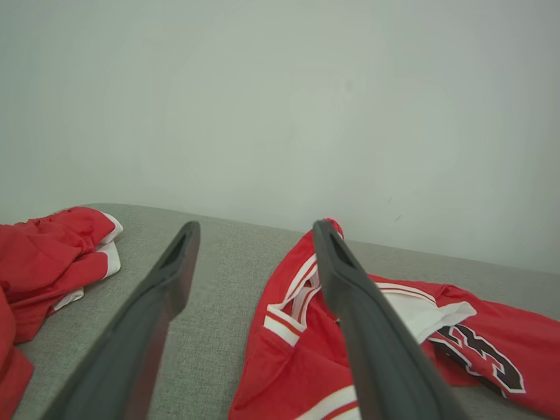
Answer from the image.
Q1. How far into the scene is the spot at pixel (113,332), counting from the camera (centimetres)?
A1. Depth: 6.0 centimetres.

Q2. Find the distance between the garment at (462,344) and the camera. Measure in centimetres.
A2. Roughly 23.9 centimetres.

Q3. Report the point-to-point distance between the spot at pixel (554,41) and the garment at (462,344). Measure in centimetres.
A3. About 57.9 centimetres apart.

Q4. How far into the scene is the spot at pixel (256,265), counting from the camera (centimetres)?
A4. 32.3 centimetres, roughly.

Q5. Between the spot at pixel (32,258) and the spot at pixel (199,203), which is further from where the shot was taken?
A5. the spot at pixel (199,203)

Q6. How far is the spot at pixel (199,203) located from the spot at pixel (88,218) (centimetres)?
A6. Estimated: 29.2 centimetres.

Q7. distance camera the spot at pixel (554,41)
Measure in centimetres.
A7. That's 49.9 centimetres.

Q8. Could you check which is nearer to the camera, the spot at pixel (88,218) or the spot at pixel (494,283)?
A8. Should be the spot at pixel (88,218).

